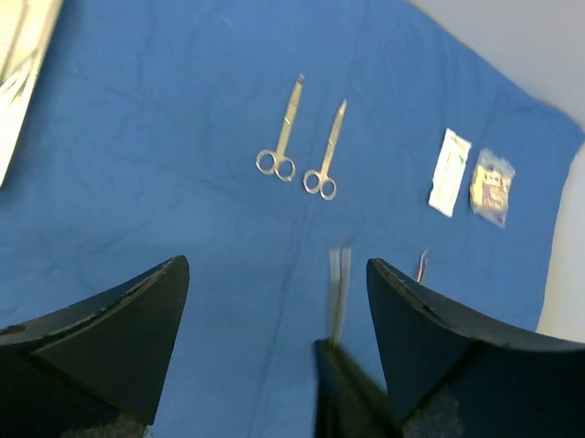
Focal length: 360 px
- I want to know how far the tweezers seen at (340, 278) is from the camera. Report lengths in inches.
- 19.5 in or so.
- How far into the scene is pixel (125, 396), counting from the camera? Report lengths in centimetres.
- 9.4 cm.
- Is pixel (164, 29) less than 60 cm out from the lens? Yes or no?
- yes
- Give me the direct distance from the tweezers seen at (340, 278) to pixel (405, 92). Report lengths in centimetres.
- Just about 29.3 cm.
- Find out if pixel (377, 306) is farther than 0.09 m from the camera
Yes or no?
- yes
